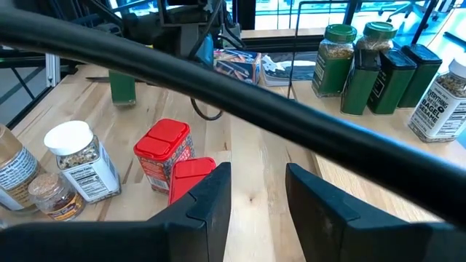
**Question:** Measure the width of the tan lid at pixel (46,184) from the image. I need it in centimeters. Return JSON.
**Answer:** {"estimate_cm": 3.4}

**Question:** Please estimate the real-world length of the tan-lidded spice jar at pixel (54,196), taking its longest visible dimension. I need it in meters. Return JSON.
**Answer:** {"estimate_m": 0.065}

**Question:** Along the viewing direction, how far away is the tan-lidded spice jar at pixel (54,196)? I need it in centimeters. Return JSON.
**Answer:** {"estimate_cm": 26.7}

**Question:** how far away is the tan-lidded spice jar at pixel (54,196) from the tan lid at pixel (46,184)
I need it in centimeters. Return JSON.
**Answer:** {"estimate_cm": 1.6}

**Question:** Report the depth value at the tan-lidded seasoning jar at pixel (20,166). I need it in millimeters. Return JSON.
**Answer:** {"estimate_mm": 270}

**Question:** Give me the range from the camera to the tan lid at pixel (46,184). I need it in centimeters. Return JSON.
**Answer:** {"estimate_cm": 26.7}

